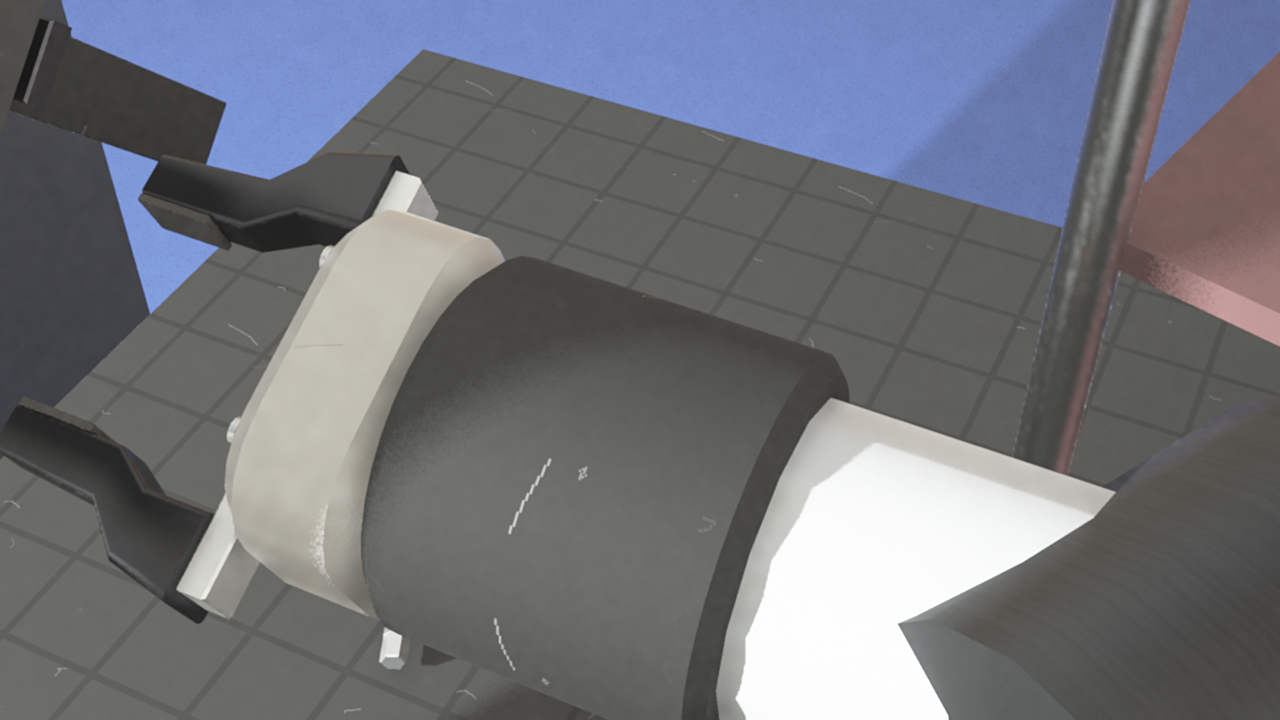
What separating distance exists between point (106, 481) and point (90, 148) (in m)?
0.781

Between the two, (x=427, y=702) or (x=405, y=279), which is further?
(x=427, y=702)

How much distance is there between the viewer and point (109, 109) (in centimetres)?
39.1

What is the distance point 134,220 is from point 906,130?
103.8 cm

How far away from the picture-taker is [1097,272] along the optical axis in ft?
1.065

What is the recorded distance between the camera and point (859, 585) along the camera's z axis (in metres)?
0.247

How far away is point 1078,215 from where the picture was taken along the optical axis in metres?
0.318

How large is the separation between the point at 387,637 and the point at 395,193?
280 mm

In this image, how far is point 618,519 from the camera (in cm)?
25.0

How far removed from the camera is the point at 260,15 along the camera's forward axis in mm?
2501

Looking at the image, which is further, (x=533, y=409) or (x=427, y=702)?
(x=427, y=702)

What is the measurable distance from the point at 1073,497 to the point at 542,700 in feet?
1.087

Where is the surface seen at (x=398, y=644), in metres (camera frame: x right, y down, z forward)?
(-0.081, 0.095, 0.557)

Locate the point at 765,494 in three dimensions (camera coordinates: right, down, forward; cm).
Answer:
(1.9, 2.0, 24.9)

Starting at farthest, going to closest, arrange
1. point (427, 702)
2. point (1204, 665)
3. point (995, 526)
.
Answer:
point (427, 702), point (995, 526), point (1204, 665)

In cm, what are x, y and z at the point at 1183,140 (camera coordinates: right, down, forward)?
(74.1, -29.9, 226.4)

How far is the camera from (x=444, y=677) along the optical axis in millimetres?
564

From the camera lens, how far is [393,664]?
0.557 metres

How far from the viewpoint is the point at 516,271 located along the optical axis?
0.279 meters

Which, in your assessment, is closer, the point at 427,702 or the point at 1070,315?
the point at 1070,315

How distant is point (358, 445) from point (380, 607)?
0.028m

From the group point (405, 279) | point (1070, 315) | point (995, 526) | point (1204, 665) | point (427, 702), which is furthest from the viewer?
point (427, 702)

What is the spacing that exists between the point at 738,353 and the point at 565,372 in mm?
28
